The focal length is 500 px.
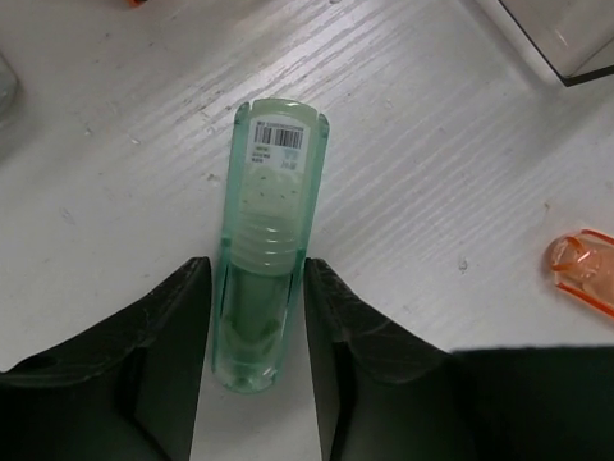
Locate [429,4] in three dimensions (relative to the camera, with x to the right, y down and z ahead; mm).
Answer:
(37, -69, 153)

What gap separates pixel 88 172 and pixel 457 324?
12.3cm

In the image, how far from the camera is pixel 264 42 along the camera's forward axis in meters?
0.15

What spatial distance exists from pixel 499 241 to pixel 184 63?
0.11 m

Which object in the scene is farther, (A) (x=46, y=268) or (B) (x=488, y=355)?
(A) (x=46, y=268)

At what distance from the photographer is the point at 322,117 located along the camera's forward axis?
0.15m

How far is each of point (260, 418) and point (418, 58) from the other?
121mm

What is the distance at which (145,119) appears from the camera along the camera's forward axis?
5.74 inches

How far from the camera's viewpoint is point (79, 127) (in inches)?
5.66

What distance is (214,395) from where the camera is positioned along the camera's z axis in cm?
15.4

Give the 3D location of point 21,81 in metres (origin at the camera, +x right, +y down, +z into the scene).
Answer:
(-0.085, -0.044, 0.141)

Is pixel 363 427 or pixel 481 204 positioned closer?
pixel 363 427

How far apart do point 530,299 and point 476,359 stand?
0.469ft

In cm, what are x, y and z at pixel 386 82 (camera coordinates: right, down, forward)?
(2.4, -4.5, 15.4)

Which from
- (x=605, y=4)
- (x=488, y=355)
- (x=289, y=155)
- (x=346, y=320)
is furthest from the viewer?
(x=605, y=4)

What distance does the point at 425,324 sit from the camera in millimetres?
161

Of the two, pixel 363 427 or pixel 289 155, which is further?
pixel 289 155

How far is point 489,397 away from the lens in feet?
0.11

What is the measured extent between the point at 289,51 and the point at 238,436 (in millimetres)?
119

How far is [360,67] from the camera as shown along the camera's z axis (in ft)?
0.50

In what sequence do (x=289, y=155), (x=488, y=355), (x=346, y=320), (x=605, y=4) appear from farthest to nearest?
(x=605, y=4) > (x=289, y=155) > (x=346, y=320) > (x=488, y=355)

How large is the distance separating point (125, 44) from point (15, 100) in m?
0.04

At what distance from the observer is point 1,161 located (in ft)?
0.47
